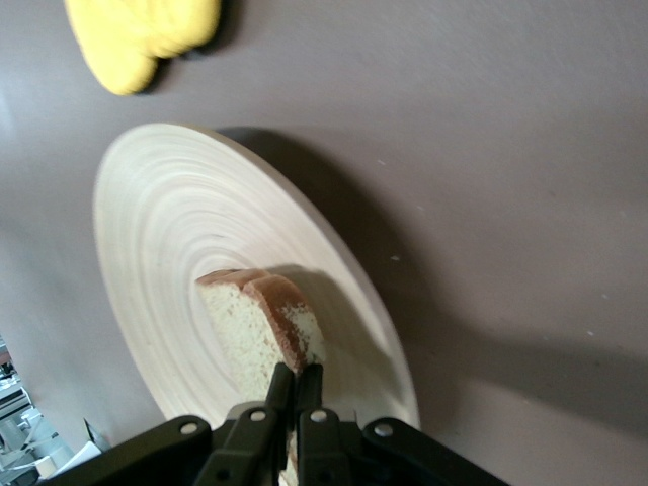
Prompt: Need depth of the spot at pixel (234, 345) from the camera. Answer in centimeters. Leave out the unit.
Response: 19.1

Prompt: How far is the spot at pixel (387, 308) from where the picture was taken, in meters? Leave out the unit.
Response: 0.212

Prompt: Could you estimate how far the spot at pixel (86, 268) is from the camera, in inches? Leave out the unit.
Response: 19.2

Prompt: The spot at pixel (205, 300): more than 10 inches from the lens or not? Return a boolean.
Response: false

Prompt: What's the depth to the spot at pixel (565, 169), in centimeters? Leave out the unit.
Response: 14.0

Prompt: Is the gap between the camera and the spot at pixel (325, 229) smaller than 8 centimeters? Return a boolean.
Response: false

